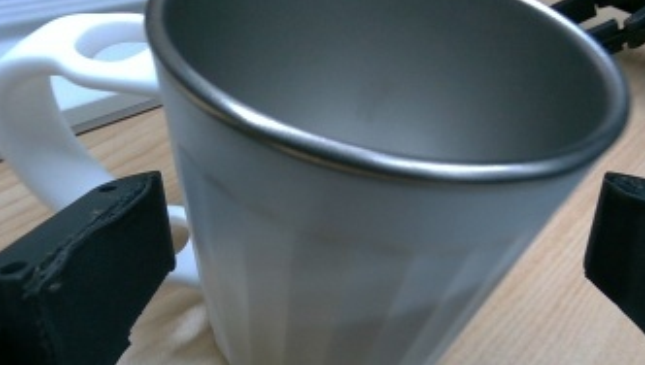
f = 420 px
(1) Distance of point x=323, y=6 from the lens?
Solution: 113 mm.
(2) How far away from the viewer does the mug located at x=346, y=255 sit?
Solution: 65 mm.
(3) How far is point x=337, y=76 from me, looking through this camera?
Solution: 124 mm.
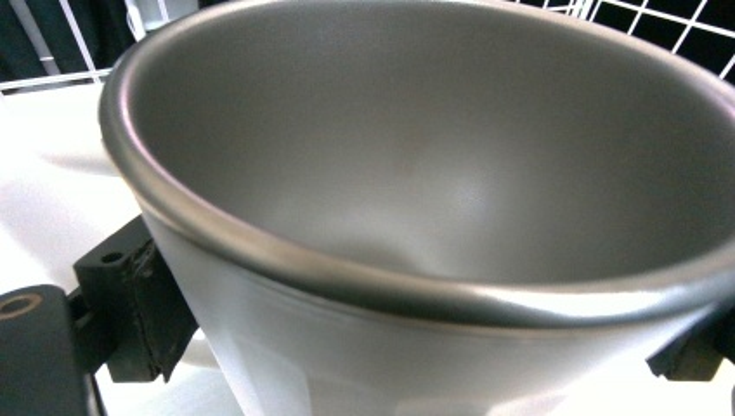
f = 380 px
(4) Distance of point x=52, y=111 from the lens?
Solution: 275 mm.
(5) How far away from the viewer does point x=49, y=123 sit?
Solution: 263 mm.
(6) How far is point x=52, y=134 from me, looking through this camera?
Solution: 254 mm.
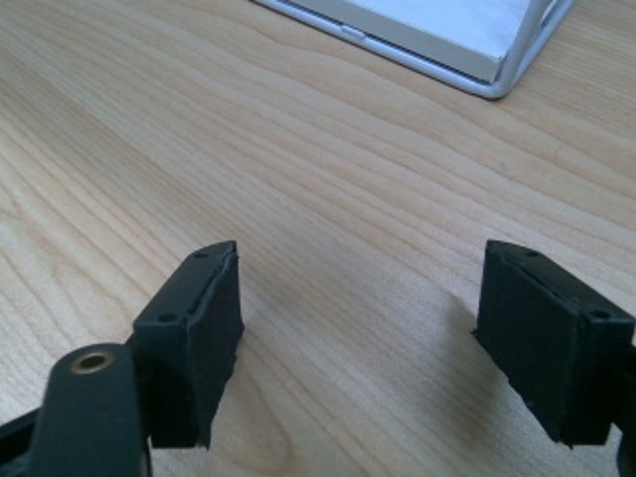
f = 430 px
(7) Distance of the rack located at x=499, y=60 from the lens?
Solution: 143 mm.
(8) How far away from the viewer does point x=507, y=24 sit?
Solution: 152 mm.
(9) How far is point x=412, y=388 from me, looking through this camera?
Solution: 105 mm.
